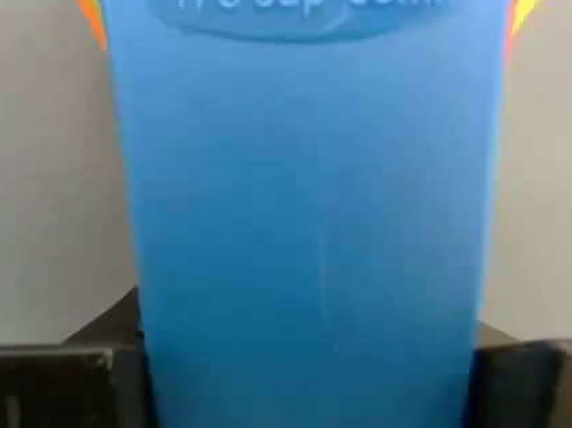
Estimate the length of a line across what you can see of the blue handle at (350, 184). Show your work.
Physical size ≈ 4.5 cm
Opposite edges: (129, 184), (491, 184)
Size in the image = 491 - 129 = 362 px
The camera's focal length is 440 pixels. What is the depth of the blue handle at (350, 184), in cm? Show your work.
Distance from the camera = focal length · physical size / size in the image = 440 · 4.5 / 362 = 5.5 cm
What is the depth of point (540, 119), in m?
0.129
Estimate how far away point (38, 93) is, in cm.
12.0
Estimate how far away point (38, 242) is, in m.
0.122
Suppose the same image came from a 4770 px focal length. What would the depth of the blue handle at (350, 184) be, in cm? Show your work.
Distance from the camera = focal length · physical size / size in the image = 4770 · 4.5 / 362 = 59.3 cm
